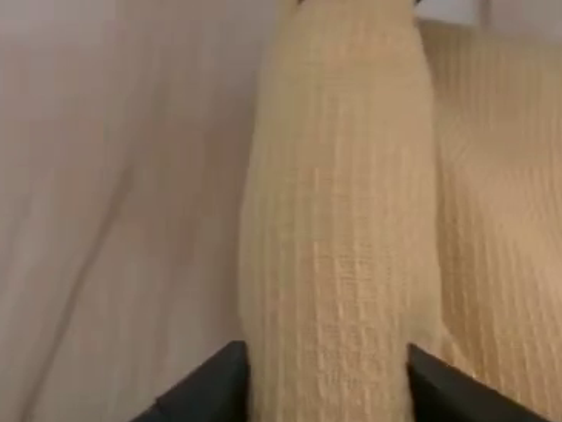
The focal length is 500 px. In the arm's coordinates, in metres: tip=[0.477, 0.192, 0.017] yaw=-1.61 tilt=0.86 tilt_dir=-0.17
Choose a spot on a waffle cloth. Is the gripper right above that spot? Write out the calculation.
Waffle cloth: at (507, 210)
Going straight down, the gripper lands at: (324, 359)
Error right in the picture ≈ 0.065 m
Error up in the picture ≈ 0.057 m
Picture right, in the arm's axes = (cos(yaw), sin(yaw)) = (cos(-1.61), sin(-1.61)) = (-0.039, -0.999)
Picture up, in the arm's axes = (-sin(yaw), cos(yaw)) = (0.999, -0.039)
Move = error right * picture right + error up * picture up = 0.065 * (-0.039, -0.999) + 0.057 * (0.999, -0.039) = (0.054, -0.067) m
Goal = tip + move = (0.477, 0.192) + (0.054, -0.067) = (0.531, 0.125) m
Length of the move = sqrt(0.054^2 + (-0.067)^2) = 0.086 m
Lined up (within 0.02 m)? 0.086 >= 0.02, so no
